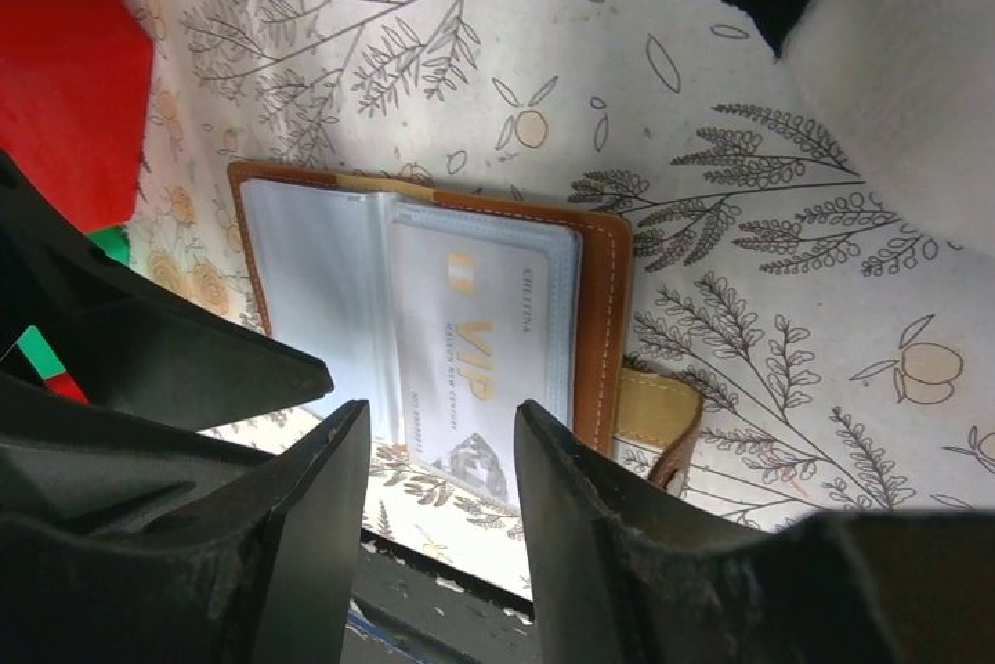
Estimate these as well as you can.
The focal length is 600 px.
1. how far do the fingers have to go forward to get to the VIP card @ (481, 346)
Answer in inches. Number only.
1.1
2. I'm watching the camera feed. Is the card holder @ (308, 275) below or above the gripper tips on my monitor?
above
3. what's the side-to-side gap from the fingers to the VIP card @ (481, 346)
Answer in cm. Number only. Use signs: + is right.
1.2
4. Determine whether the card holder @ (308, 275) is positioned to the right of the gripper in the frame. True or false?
false
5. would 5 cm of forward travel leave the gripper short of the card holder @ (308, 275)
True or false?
true
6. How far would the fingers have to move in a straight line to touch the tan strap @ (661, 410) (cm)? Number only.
5.9
